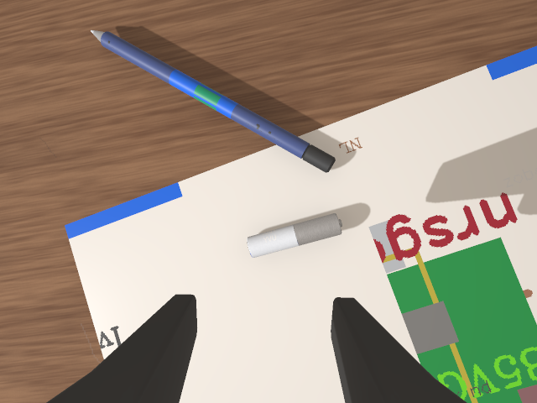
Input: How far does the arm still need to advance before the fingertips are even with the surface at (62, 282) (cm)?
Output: 7.2 cm forward.
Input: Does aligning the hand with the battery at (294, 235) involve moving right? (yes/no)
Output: Yes.
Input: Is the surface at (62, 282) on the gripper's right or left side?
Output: Looks like left.
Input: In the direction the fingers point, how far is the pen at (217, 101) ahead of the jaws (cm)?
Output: 8.0 cm or so.
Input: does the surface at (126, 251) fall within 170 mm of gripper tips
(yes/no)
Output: Yes.
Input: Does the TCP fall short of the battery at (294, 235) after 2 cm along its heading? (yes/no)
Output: Yes.
